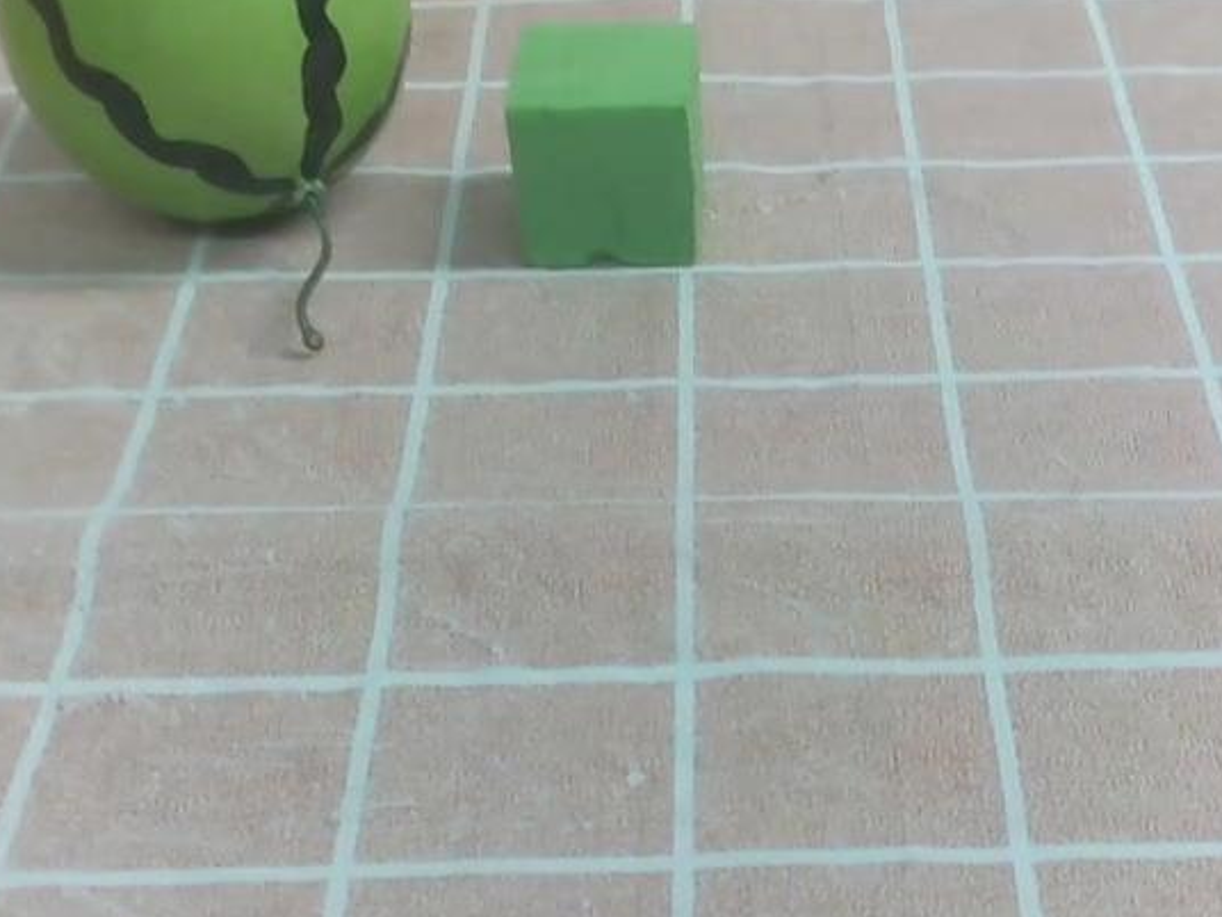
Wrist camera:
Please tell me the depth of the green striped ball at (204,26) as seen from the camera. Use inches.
around 14.8 inches
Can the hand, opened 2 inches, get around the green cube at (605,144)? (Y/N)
Y
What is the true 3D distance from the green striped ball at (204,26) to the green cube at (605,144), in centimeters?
around 7.5 centimeters
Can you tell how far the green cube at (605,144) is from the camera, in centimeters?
around 39.7 centimeters
